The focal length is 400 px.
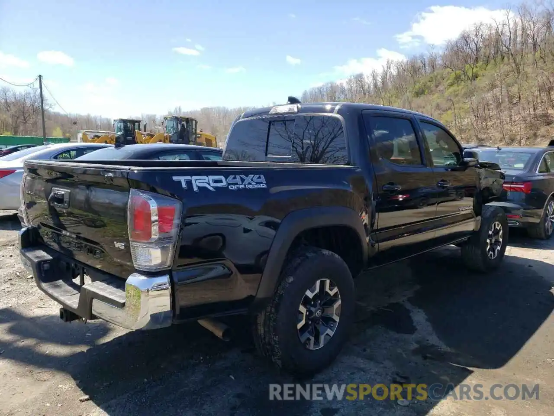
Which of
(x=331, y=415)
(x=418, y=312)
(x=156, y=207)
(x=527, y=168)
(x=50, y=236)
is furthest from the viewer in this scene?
(x=527, y=168)

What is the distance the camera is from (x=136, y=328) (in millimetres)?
2180

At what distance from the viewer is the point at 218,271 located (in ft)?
7.80

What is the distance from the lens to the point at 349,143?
11.3 feet

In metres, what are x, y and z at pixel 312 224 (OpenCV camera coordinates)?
(0.25, 0.12, 2.86)

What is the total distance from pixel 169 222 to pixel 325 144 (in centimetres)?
190

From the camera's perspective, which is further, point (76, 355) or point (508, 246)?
point (508, 246)

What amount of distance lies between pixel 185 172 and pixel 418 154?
269 centimetres

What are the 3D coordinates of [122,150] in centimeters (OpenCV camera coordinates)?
(-254, -94, 664)

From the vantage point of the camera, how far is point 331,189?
3.03m

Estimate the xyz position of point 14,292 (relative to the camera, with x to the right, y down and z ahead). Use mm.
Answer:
(-2989, 958, 4605)

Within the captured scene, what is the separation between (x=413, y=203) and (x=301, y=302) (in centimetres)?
170

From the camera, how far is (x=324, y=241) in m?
3.36

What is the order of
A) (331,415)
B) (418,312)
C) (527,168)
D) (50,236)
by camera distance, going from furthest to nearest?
(527,168), (418,312), (50,236), (331,415)

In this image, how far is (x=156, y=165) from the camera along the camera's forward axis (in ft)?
12.5

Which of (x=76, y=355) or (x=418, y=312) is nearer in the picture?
(x=76, y=355)

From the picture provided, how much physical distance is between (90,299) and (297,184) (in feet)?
4.87

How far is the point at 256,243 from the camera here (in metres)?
2.53

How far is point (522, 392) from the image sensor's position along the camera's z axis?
9.27 feet

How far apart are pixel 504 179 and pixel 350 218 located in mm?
4378

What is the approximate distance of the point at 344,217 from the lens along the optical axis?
10.1 feet

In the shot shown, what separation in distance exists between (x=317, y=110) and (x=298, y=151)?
1.36ft
